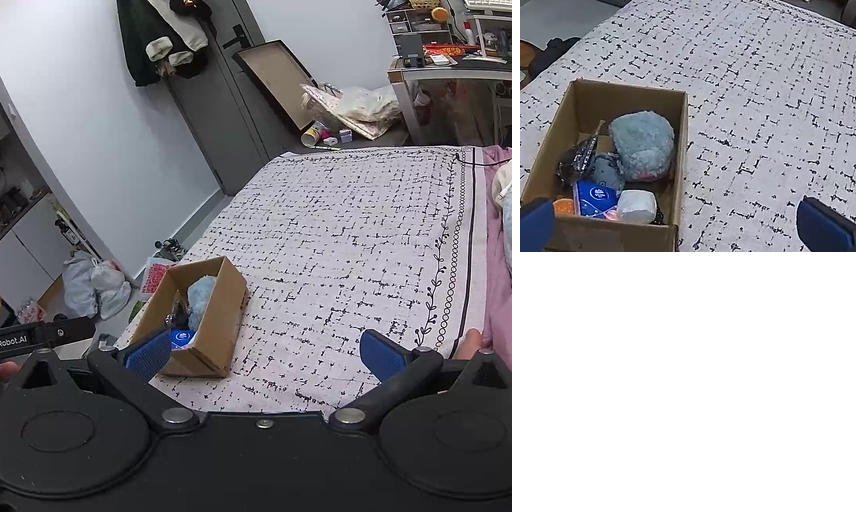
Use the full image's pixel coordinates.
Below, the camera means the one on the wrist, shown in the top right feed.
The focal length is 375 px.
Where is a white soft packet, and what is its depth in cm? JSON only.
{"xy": [637, 206], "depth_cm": 38.0}
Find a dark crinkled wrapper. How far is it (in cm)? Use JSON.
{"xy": [577, 159], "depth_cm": 40.8}
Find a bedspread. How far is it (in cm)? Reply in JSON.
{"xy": [781, 88], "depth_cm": 62.4}
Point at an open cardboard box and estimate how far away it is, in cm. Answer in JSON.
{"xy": [668, 244], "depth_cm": 33.6}
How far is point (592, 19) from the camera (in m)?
1.595
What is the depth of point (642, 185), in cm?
45.2
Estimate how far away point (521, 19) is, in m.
1.539
